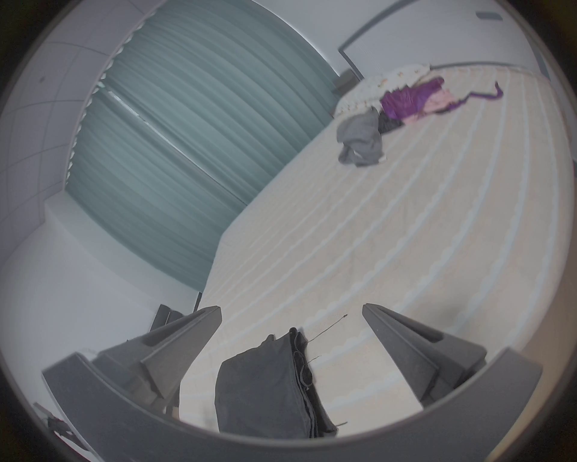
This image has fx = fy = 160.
the surface at column 346, row 194 vs the surface at column 407, row 181 depth delta: 13.9 cm
far object the surface at column 284, row 110 vs the surface at column 377, row 308: the surface at column 284, row 110
viewer distance to the surface at column 183, row 268: 195.5 cm
which farther the surface at column 202, row 194 vs the surface at column 381, row 254: the surface at column 202, row 194
line length the surface at column 381, row 254 to the surface at column 407, row 181: 19.0 cm
